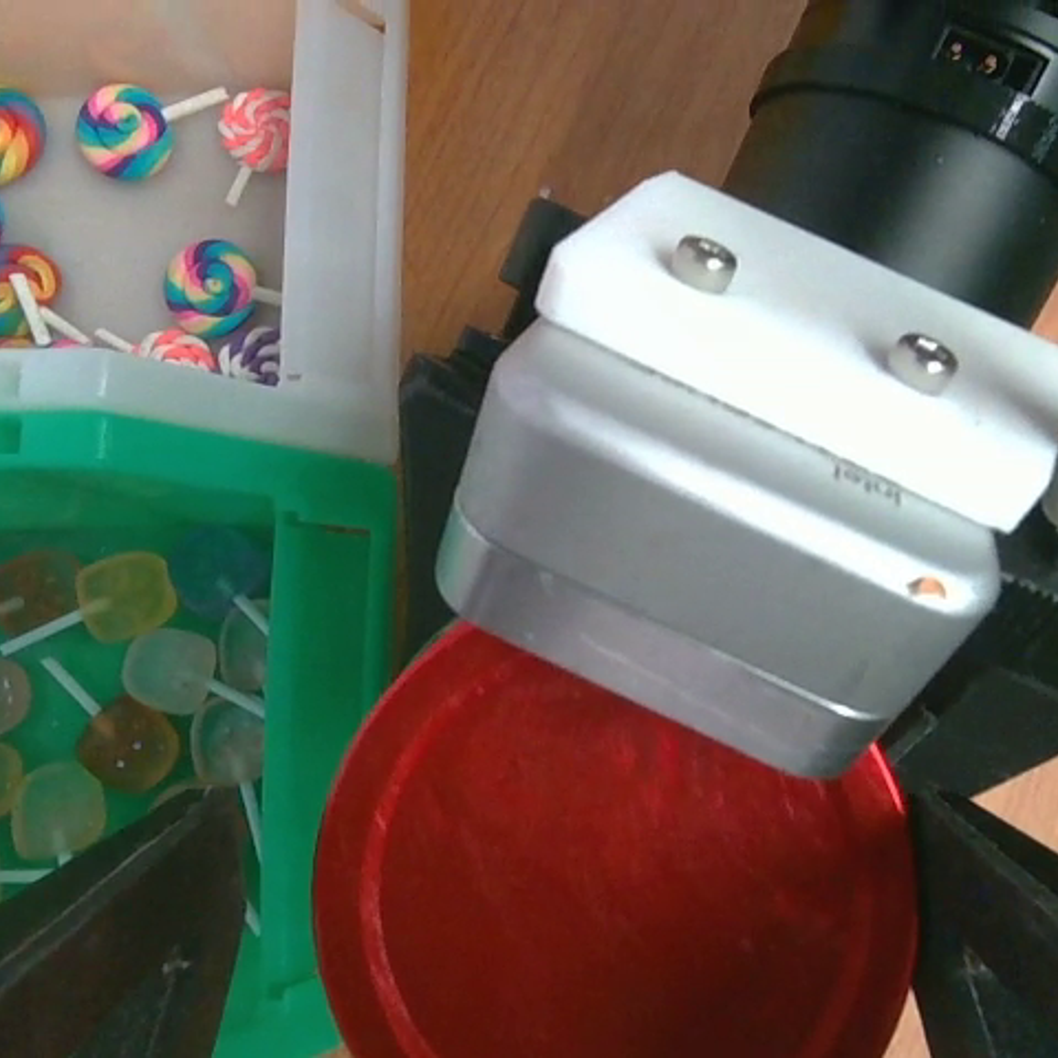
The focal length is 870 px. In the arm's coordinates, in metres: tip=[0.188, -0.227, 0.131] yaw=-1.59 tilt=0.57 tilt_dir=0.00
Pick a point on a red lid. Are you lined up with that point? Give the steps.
Red lid: pixel (556, 876)
Going straight down, the gripper lands at: (571, 844)
Offset right in the picture ≈ -0.001 m
Offset up in the picture ≈ -0.002 m
Picture right, in the arm's axes = (cos(yaw), sin(yaw)) = (cos(-1.59), sin(-1.59)) = (-0.019, -1.000)
Picture up, in the arm's axes = (-sin(yaw), cos(yaw)) = (1.000, -0.019)
Move = offset right · picture right + offset up · picture up = -0.001 · (-0.019, -1.000) + (-0.002) · (1.000, -0.019) = (-0.002, 0.001) m
Target = tip + move = (0.188, -0.227) + (-0.002, 0.001) = (0.186, -0.226) m
Distance to move = √((-0.002)² + 0.001²) = 0.002 m
Lined up (within 0.02 m)? 0.002 < 0.02, so yes
